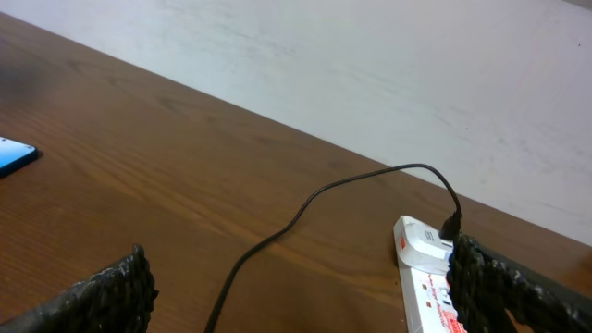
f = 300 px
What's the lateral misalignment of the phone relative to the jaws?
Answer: Left 0.293 m.
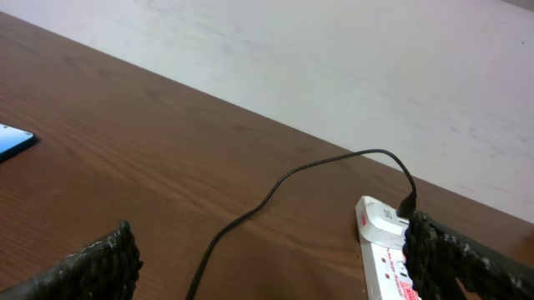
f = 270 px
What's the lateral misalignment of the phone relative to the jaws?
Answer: Left 0.292 m.
